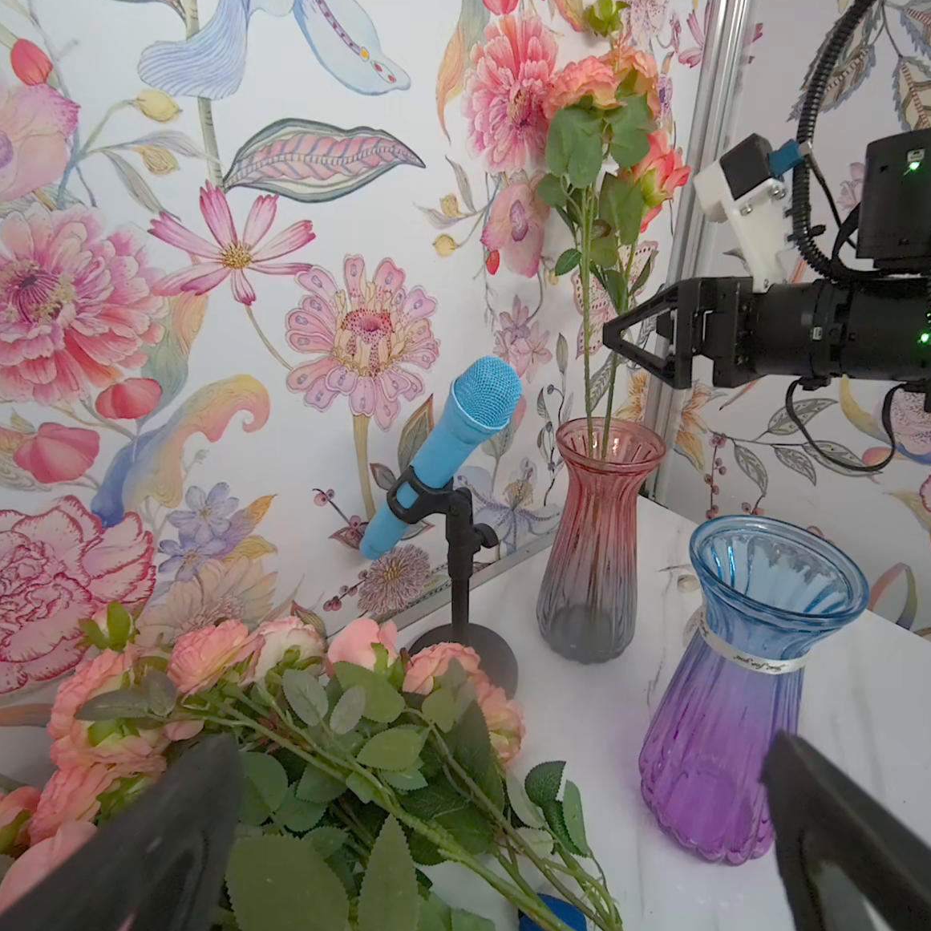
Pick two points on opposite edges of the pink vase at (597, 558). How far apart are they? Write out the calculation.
Physical size ≈ 22.5 cm
Opposite edges: (586, 663), (613, 420)
Apparent size = √((613 - 586)² + (663 - 420)²) = 244 px
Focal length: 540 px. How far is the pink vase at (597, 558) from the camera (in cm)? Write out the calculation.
Distance = focal length · physical size / apparent size = 540 · 22.5 / 244 = 49.8 cm
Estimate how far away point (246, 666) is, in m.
0.391
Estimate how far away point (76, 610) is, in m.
0.395
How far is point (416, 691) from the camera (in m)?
0.425
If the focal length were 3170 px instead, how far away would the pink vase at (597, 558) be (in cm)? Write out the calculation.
Distance = focal length · physical size / apparent size = 3170 · 22.5 / 244 = 292.3 cm
